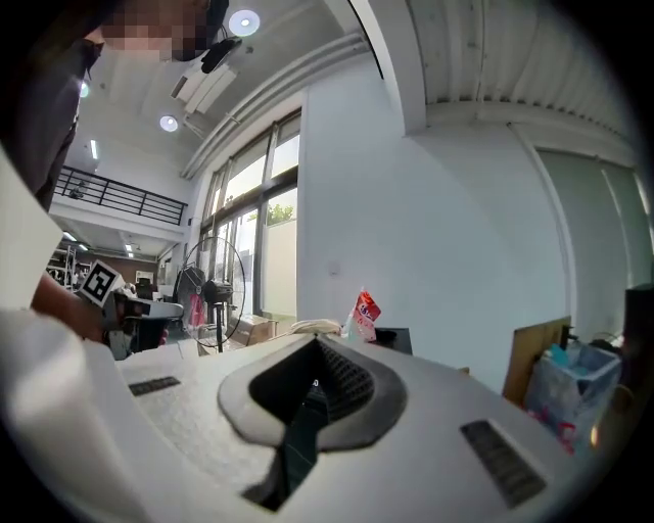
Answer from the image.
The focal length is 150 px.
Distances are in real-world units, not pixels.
distance pixel [357, 132] to pixel [287, 135]	188 cm
pixel [287, 135] depth	245 cm
distance from camera to pixel [357, 132]	129 cm
camera-to-pixel [393, 323] distance	98 cm
pixel [260, 319] depth (from camera)	166 cm
pixel [293, 219] observed depth	199 cm
